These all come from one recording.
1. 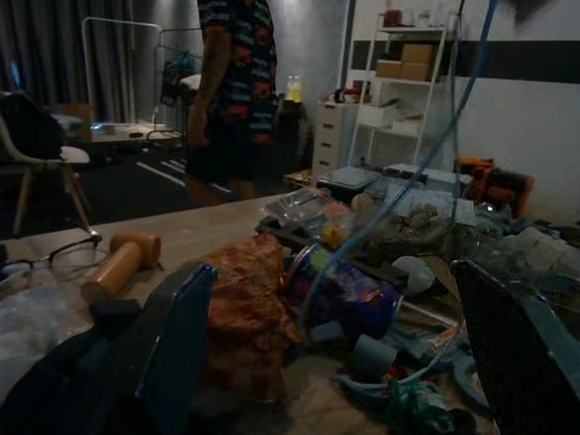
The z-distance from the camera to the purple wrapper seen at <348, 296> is 0.356 m.
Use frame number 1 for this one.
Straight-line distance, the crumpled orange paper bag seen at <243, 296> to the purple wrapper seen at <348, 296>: 0.094 m.
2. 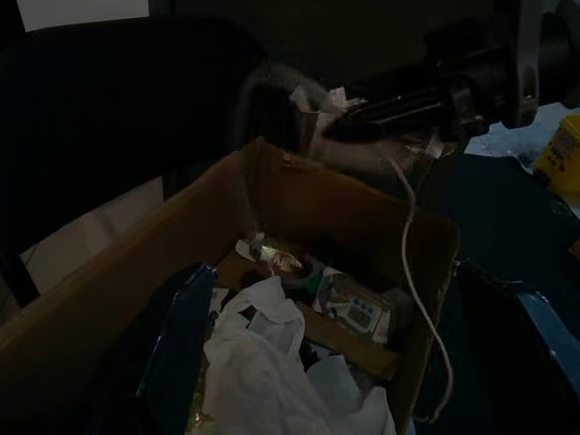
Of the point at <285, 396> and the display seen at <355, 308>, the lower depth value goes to the point at <285, 396>.
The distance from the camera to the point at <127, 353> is 0.073 m.
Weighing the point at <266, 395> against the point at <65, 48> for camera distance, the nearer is the point at <266, 395>.
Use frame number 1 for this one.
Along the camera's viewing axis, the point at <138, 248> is 0.476 m out.
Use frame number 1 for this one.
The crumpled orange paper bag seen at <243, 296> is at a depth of 0.324 m.
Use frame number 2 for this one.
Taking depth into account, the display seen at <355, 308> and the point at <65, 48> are 0.438 m apart.
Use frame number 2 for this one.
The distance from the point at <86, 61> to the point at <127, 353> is 0.464 m.
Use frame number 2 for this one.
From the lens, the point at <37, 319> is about 0.323 m away.
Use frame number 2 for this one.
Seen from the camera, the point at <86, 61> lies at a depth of 0.449 m.
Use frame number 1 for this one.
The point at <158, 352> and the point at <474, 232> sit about 0.552 m from each other.
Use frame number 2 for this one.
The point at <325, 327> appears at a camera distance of 0.491 m.
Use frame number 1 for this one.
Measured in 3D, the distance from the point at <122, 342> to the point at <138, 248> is 0.424 m.
